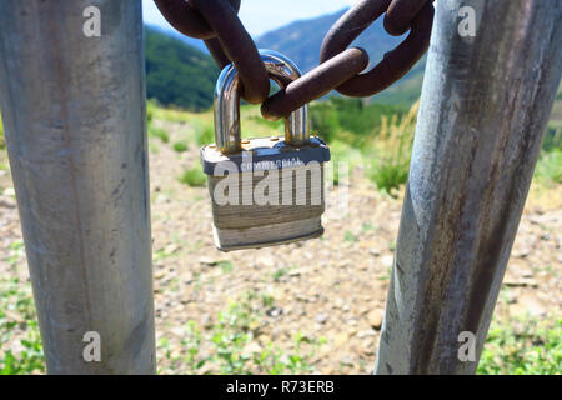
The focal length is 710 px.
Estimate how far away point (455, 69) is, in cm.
23.9
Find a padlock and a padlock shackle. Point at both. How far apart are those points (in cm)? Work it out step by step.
Padlock: pixel (264, 170), depth: about 29.0 cm
Padlock shackle: pixel (232, 104), depth: about 28.5 cm
Difference across the image: about 2.9 cm
Depth difference = 29.0 - 28.5 = 0.5 cm
Distance = sqrt(difference across the image^2 + depth difference^2) = sqrt(2.9^2 + 0.5^2) = 2.9 cm
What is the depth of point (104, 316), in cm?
25.7
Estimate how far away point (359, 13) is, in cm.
26.7
